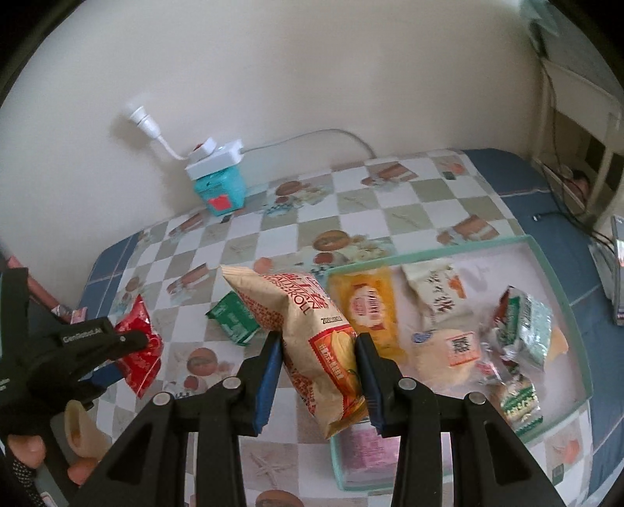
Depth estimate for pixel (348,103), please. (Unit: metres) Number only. 0.35
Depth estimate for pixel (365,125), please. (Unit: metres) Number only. 0.39
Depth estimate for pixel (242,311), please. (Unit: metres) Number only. 0.27
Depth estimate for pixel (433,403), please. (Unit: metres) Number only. 0.06
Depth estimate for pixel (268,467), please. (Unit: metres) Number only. 0.18
